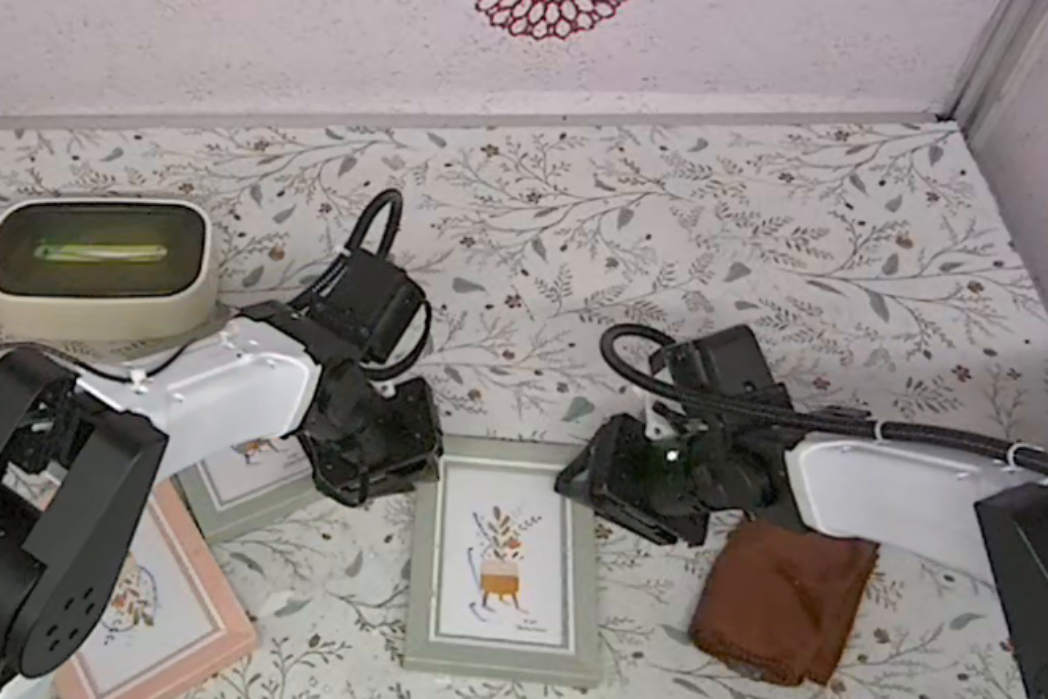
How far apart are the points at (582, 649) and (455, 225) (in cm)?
43.1
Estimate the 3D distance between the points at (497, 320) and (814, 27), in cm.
46.5
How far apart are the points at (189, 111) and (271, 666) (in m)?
0.606
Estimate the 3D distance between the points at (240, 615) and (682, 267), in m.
0.531
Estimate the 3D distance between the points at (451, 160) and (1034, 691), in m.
0.776
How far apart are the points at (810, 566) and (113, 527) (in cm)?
60.7
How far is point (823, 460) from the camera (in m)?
0.667
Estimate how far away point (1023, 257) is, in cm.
112.0
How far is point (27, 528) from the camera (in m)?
0.547
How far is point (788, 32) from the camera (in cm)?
121.0
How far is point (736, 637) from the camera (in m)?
0.877
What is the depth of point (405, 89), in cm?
125.9
